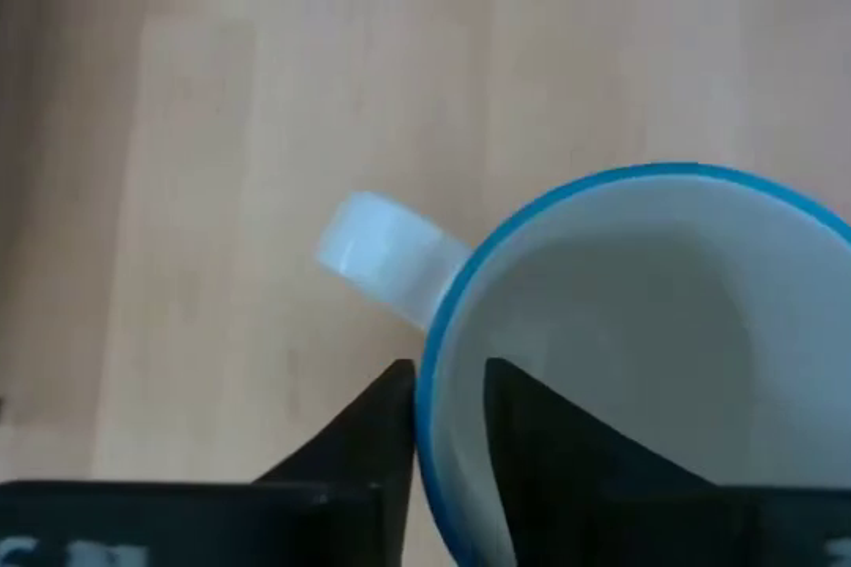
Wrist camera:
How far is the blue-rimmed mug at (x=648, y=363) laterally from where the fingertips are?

For the blue-rimmed mug at (x=648, y=363): 2.2 inches right.

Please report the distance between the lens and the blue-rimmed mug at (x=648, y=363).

Roughly 5.4 inches from the viewpoint.

